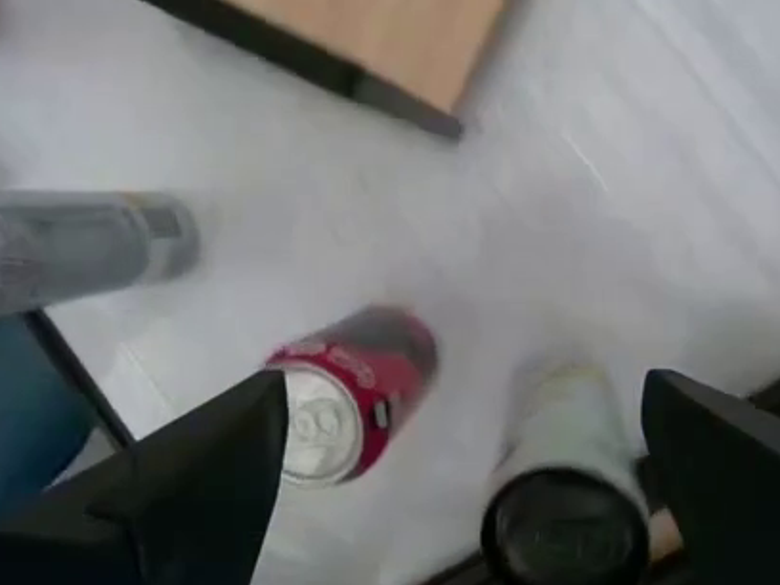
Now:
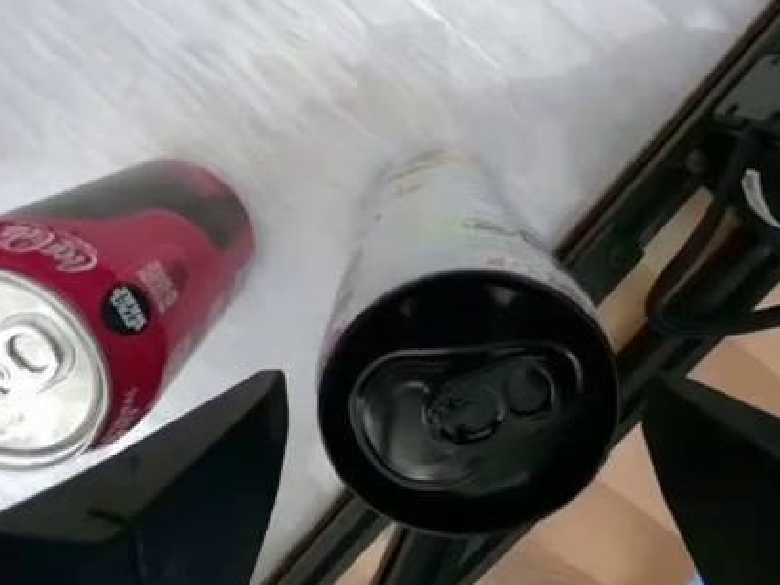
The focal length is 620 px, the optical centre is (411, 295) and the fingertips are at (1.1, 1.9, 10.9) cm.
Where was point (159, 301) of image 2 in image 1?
[394, 411]
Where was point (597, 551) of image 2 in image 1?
out of view
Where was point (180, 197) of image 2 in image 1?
[409, 344]
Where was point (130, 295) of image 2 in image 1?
[384, 407]
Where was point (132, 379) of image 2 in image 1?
[370, 452]
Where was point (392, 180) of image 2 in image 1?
[548, 379]
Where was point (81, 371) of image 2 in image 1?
[348, 440]
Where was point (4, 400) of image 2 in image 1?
[299, 441]
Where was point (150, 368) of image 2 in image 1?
[378, 450]
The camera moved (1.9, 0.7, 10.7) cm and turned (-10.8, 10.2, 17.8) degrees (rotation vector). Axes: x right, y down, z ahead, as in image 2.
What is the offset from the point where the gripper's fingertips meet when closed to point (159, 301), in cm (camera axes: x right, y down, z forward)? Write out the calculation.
Same point in image 1: (394, 411)
Lens distortion: small
With the camera's turn undone = (394, 411) rotated by (10.8, -10.2, -17.8) degrees = (303, 312)
Parallax in x = 303 - 159 = 144 px
Pixels from centre = 303 - 411 = -108 px
Depth = (focal length · move right - pixels from centre · move ahead) / parallax = (620 · 1.9 - (-108) · 10.7) / 144 = (1178 - (-1155.6)) / 144 = 2333.6 / 144 = 16.2 cm
Right of the camera = (x - centre x) · depth / focal length = (159 - 411) · 16.2 / 620 = -6.6 cm
Down from the camera = (y - centre y) · depth / focal length = (301 - 295) · 16.2 / 620 = 0.2 cm
Offset = (right, down, depth) - fingertips = (-6.6, 0.2, 16.2) - (1.1, 1.9, 10.9) = (-7.7, -1.7, 5.3) cm
Between the fingers? no
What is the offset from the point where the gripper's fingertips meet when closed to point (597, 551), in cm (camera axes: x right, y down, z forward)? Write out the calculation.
Same point in image 1: out of view, so can't triangulate
Estimated depth ≈ 31.6 cm
Right of the camera = (x - centre x) · depth / focal length = (597 - 411) · 31.6 / 620 = 9.5 cm
Down from the camera = (y - centre y) · depth / focal length = (551 - 295) · 31.6 / 620 = 13.0 cm
Offset = (right, down, depth) - fingertips = (9.5, 13.0, 31.6) - (1.1, 1.9, 10.9) = (8.4, 11.1, 20.7) cm
Between the fingers? no
